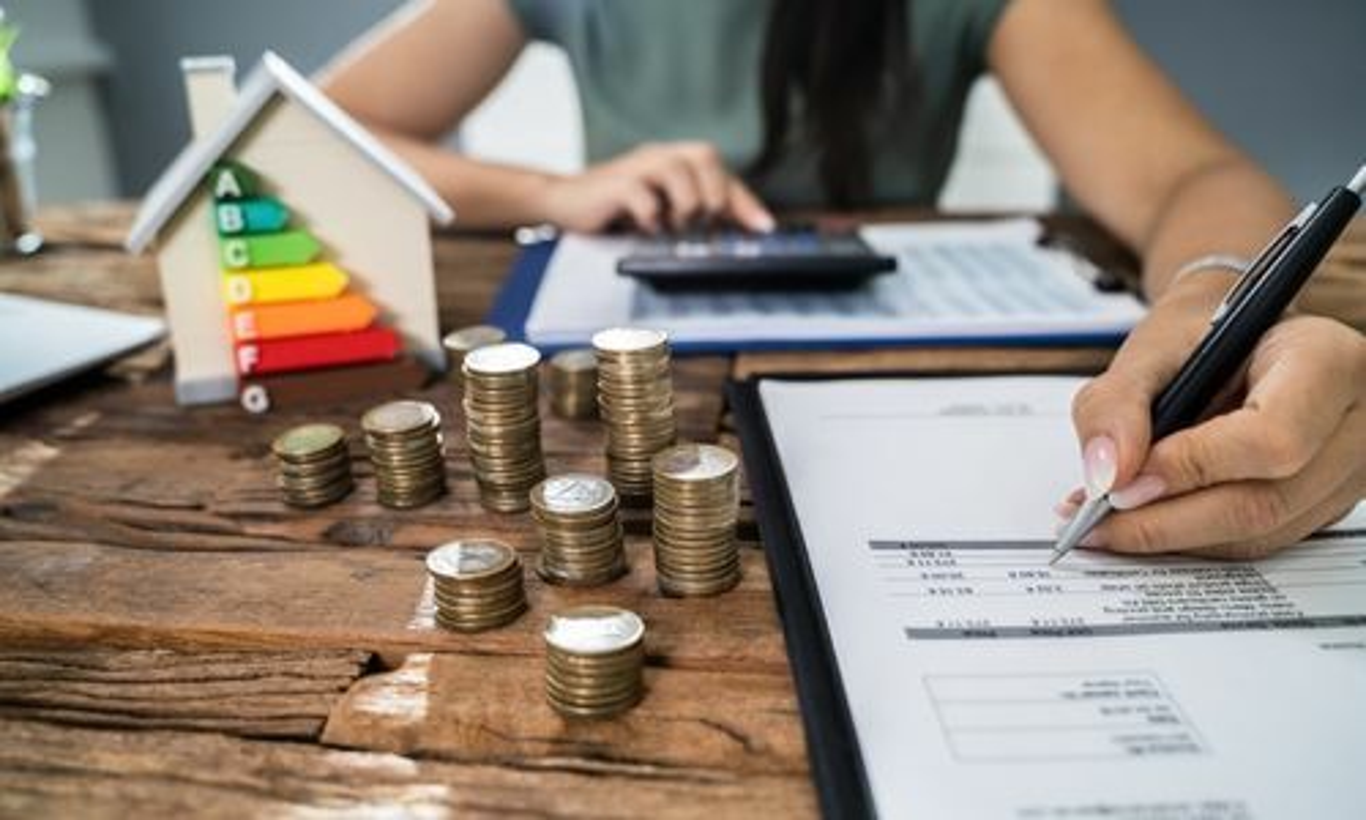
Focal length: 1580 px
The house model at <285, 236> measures 11.1 centimeters across.
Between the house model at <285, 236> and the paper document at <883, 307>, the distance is 21.8 centimeters.
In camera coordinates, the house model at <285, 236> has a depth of 52.5 centimeters.
